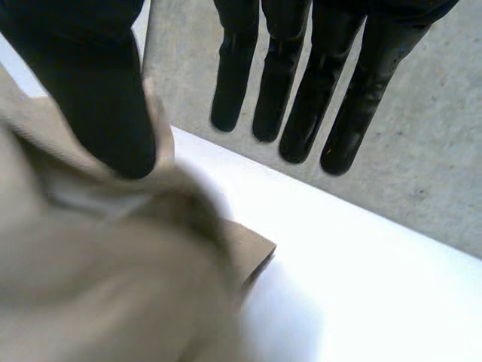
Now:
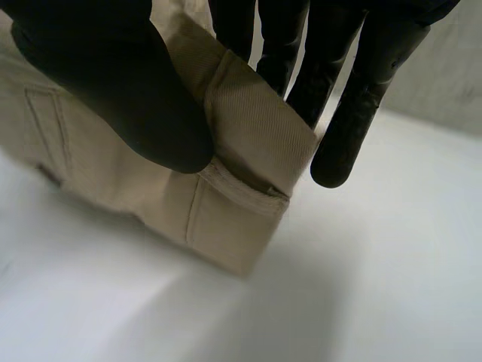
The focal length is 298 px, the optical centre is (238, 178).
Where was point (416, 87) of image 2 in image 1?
[376, 173]
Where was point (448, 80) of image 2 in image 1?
[405, 171]
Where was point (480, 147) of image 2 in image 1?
[435, 239]
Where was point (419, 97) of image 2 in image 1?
[378, 184]
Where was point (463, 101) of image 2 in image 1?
[419, 193]
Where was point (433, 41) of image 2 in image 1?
[390, 133]
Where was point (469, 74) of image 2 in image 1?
[423, 168]
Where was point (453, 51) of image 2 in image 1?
[408, 145]
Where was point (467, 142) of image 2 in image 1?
[423, 233]
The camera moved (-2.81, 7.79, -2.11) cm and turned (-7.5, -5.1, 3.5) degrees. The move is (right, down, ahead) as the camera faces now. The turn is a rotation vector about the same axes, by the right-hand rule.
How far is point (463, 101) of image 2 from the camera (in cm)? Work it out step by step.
Match in image 1: (419, 193)
Lens distortion: small
With the camera's turn undone = (419, 193) rotated by (7.5, 5.1, -3.5) degrees = (458, 141)
Disparity in y = 141 - 101 = 40 px
Pixels from centre = 141 - 178 = -37 px
Depth = (focal length · move down - pixels from centre · move ahead) / disparity = (298 · 7.79 - (-37) · (-2.11)) / 40 = (2321.42 - 78.07) / 40 = 2243.35 / 40 = 56.1 cm
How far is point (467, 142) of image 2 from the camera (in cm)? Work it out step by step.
Match in image 1: (423, 233)
Lens distortion: small
With the camera's turn undone = (423, 233) rotated by (7.5, 5.1, -3.5) degrees = (461, 183)
Disparity in y = 183 - 142 = 41 px
Pixels from centre = 183 - 178 = 5 px
Depth = (focal length · move down - pixels from centre · move ahead) / disparity = (298 · 7.79 - 5 · (-2.11)) / 41 = (2321.42 - (-10.55)) / 41 = 2331.97 / 41 = 56.9 cm
